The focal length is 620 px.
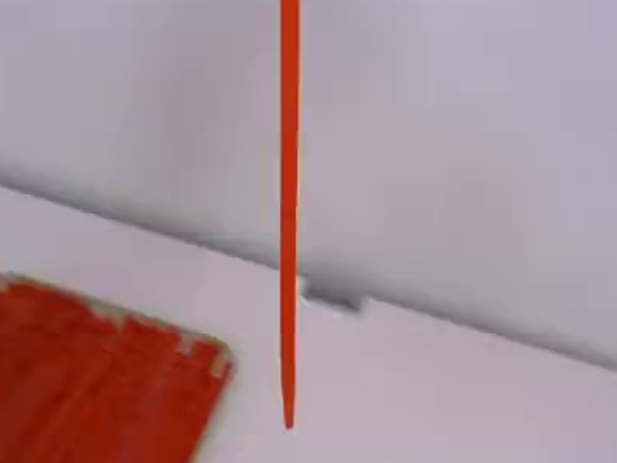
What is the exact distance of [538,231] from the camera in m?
0.60

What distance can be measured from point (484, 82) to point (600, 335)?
1.053ft

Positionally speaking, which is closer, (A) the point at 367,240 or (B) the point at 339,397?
(B) the point at 339,397

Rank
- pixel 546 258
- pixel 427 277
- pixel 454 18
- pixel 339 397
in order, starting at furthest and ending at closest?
pixel 427 277
pixel 546 258
pixel 339 397
pixel 454 18

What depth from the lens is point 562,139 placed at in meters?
0.55

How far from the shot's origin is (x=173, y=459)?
1.627ft

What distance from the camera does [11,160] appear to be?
71.4 cm

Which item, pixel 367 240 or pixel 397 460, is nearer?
pixel 397 460

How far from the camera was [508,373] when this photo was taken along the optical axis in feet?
2.08

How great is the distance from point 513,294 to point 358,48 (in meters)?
0.31

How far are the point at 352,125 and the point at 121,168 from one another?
26.4cm

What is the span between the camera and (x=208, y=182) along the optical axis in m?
0.67

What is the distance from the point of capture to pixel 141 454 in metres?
0.49

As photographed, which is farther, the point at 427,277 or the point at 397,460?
the point at 427,277

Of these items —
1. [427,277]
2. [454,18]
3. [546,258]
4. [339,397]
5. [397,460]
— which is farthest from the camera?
[427,277]

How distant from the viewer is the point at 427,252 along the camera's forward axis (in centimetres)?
65.3

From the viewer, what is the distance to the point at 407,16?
0.51m

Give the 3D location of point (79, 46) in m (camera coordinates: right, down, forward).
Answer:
(-0.216, -0.174, 0.603)

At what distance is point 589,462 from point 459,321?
20.0 centimetres

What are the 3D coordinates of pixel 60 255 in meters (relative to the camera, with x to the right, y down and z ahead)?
(-0.261, 0.026, 0.653)

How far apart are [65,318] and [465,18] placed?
44.0cm

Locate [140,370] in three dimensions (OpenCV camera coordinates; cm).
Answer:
(-15.3, 12.6, 55.3)

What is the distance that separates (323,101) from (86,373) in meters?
0.32
